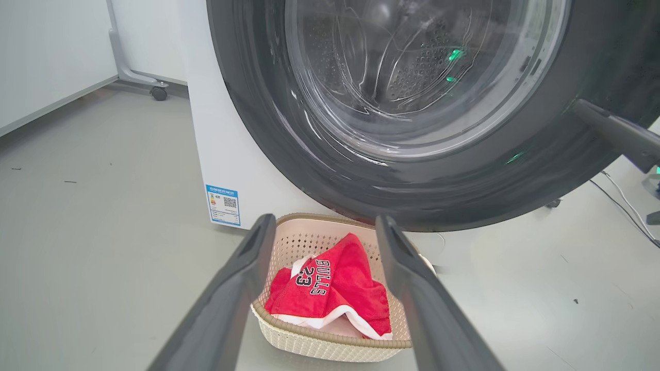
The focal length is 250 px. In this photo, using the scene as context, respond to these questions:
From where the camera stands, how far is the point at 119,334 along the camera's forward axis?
1.219 feet

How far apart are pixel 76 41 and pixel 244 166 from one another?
0.845m

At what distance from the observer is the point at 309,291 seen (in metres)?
0.391

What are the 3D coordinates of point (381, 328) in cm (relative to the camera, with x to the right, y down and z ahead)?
(8.3, 23.5, 39.4)

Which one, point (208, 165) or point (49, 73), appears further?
point (49, 73)

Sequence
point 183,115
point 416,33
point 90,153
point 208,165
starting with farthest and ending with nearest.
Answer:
point 183,115 → point 90,153 → point 208,165 → point 416,33

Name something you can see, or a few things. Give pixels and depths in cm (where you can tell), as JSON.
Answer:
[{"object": "blue QR sticker", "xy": [224, 204]}, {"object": "wheeled grey stand leg", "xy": [135, 79], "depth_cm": 96.0}, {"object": "door", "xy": [319, 129]}, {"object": "washing machine", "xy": [232, 129], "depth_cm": 38.2}]

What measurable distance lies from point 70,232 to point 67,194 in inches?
4.37

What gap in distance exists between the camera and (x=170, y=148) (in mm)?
737

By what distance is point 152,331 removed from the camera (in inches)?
15.23

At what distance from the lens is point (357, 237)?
0.458 metres

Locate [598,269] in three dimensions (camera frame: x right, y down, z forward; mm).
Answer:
(762, 255, 671)

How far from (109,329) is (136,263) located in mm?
117

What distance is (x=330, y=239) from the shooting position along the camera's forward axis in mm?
476

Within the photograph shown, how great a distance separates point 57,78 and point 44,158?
0.336 metres

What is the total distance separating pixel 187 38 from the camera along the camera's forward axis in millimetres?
301

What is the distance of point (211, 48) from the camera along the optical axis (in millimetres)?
308

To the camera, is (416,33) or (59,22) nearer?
(416,33)
